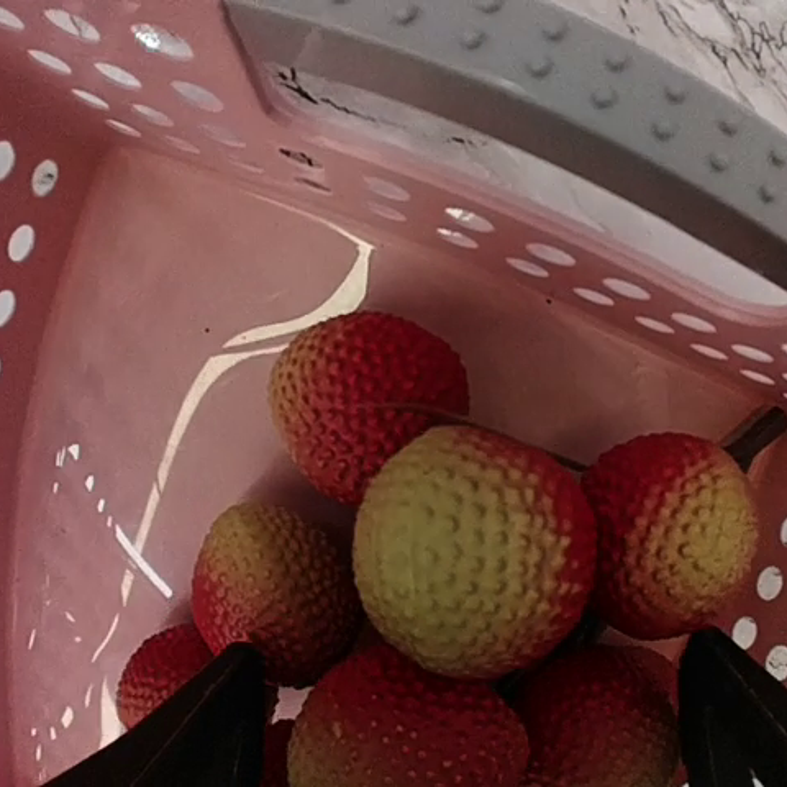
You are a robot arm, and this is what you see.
In image coordinates, the red fruit at pixel (364, 359) lies on the following side of the gripper: left.
Horizontal move in the image needed to bring the pink basket at pixel (168, 209) to the red fruit at pixel (364, 359): right.
The vertical direction in the picture that takes the red fruit at pixel (364, 359) to the pink basket at pixel (168, 209) is up.
